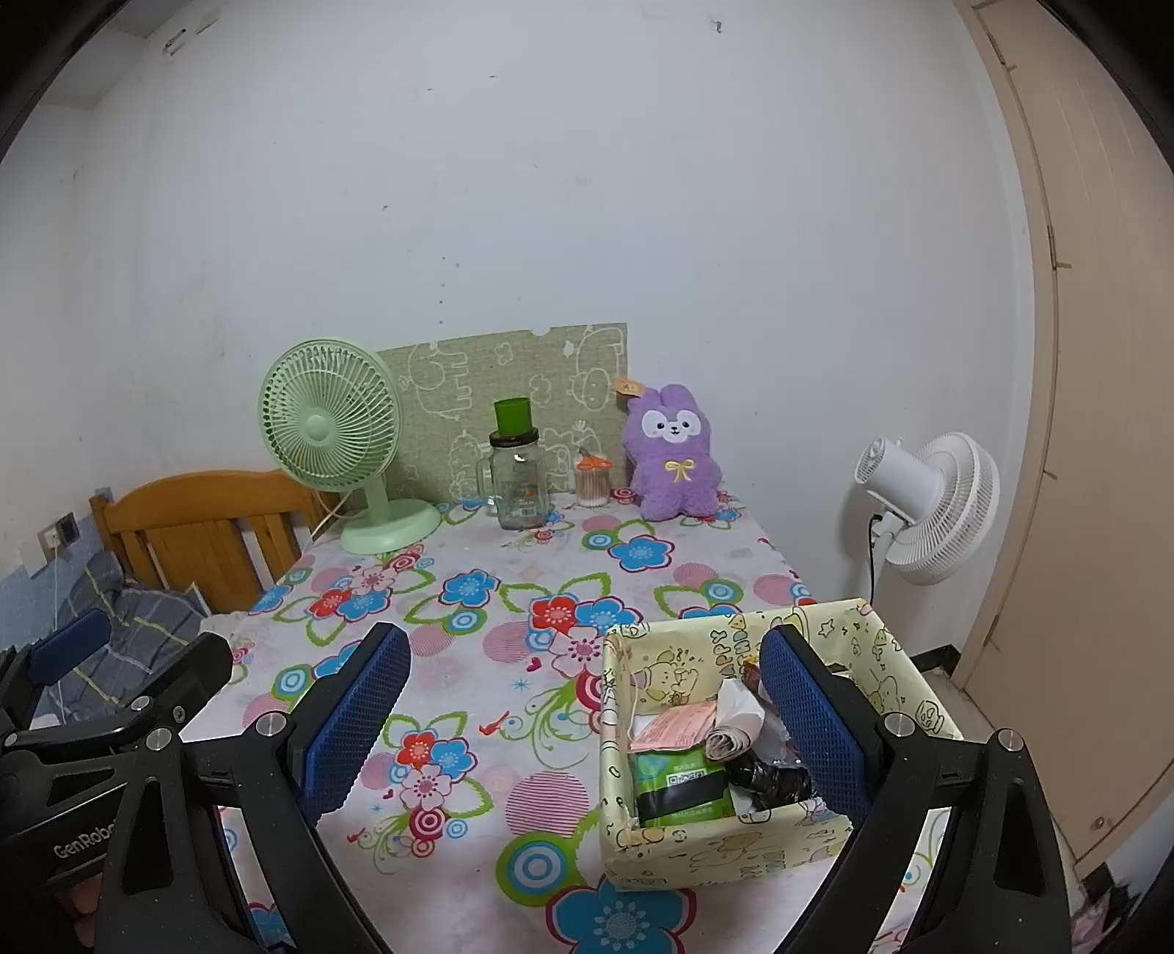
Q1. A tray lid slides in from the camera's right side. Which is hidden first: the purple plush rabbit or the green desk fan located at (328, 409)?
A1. The purple plush rabbit.

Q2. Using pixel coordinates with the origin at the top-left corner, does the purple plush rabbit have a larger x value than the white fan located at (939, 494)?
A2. No.

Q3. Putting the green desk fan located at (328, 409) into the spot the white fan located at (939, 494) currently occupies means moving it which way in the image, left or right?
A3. Right.

